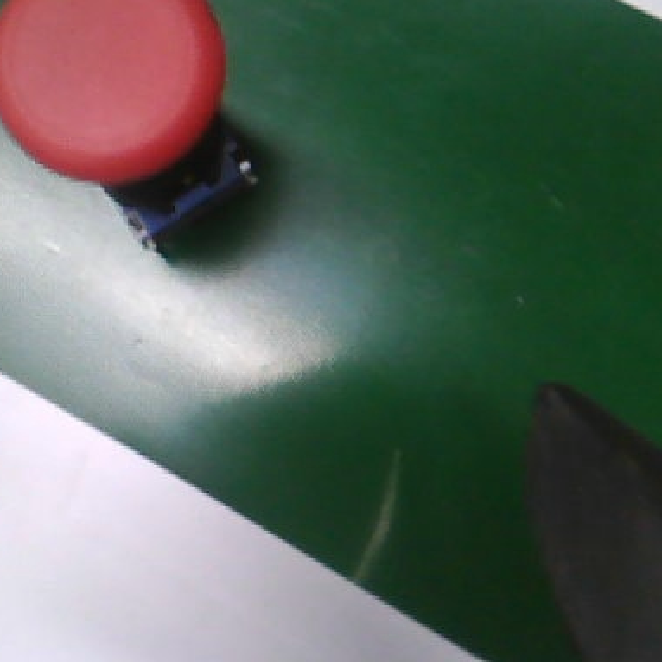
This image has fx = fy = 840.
Give the two-axis move, ignoring depth, that centers the gripper on the red button. Report lengths in cm. Round it. Left: 2 centimetres, up: 5 centimetres
